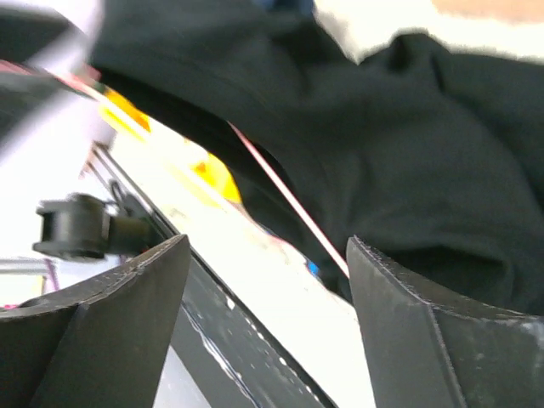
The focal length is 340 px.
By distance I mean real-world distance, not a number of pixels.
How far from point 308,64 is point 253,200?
0.127 meters

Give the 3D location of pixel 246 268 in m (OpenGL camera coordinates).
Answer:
(-0.040, -0.080, -0.409)

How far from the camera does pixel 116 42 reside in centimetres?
19.0

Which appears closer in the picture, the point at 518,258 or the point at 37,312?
the point at 37,312

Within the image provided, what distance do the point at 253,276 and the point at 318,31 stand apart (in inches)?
10.79

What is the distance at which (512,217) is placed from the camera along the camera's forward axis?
19.2 cm

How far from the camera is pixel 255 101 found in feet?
0.664

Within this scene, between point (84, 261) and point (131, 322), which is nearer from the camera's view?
point (131, 322)

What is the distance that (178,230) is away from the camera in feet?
1.646

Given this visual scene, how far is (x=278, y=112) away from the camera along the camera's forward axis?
8.13 inches

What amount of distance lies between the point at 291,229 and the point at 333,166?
80 millimetres

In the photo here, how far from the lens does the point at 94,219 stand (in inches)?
17.49

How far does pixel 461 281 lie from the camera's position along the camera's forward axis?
19.4 cm

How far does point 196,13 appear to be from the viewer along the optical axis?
0.680 ft

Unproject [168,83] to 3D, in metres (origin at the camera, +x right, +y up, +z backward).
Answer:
(-0.066, 0.071, -0.200)

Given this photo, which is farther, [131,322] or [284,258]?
[284,258]

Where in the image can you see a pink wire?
(290,198)

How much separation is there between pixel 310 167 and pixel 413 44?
146 millimetres
